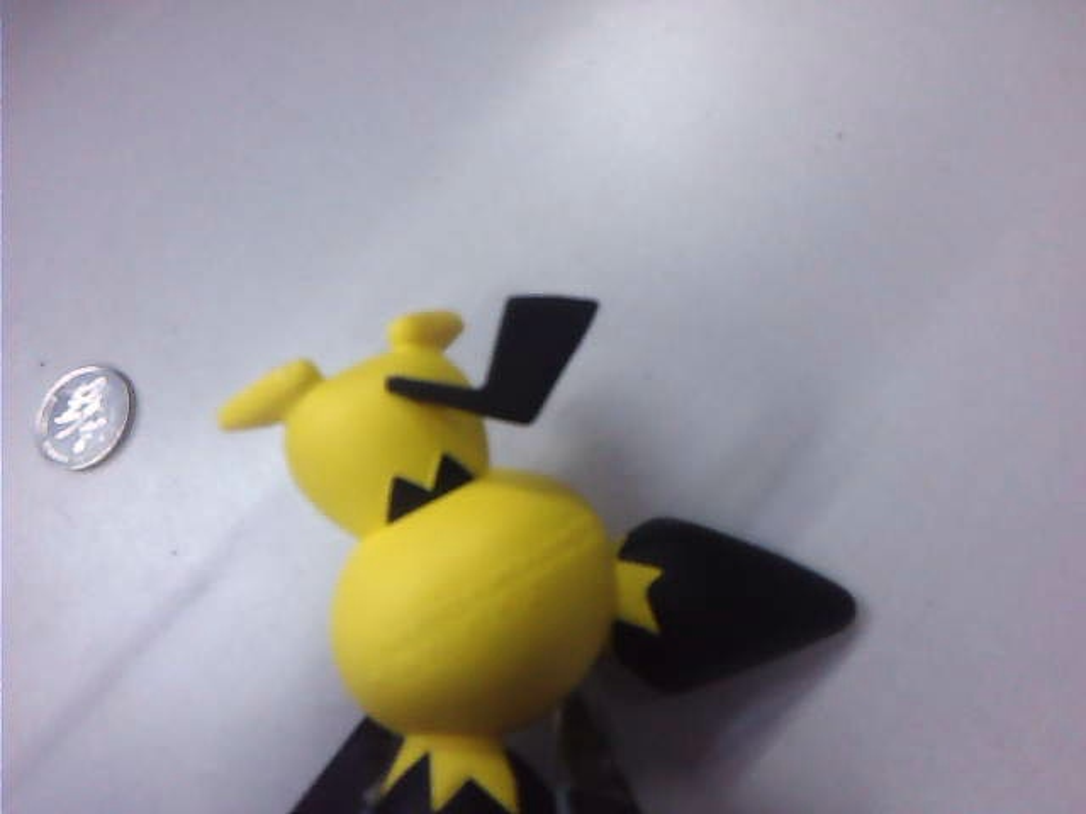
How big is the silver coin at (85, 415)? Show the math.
Physical size ≈ 1.8 cm
Edge pixels: (60, 465), (110, 367)
Size in pixels = √((110 - 60)² + (465 - 367)²) = 110 px
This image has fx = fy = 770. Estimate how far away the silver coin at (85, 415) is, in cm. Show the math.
Distance from the camera = focal length · physical size / size in pixels = 770 · 1.8 / 110 = 12.6 cm
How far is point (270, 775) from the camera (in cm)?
11.0
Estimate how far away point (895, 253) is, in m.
0.110
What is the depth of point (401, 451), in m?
0.084
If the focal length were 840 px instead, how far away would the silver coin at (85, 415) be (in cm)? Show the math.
Distance from the camera = focal length · physical size / size in pixels = 840 · 1.8 / 110 = 13.7 cm
